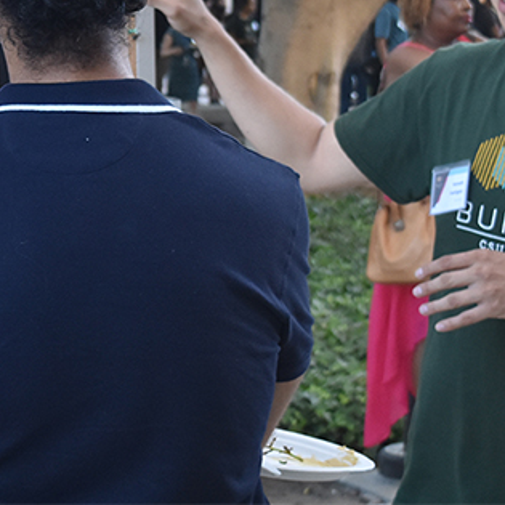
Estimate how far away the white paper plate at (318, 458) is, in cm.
323.0
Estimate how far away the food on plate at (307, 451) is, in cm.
324.6
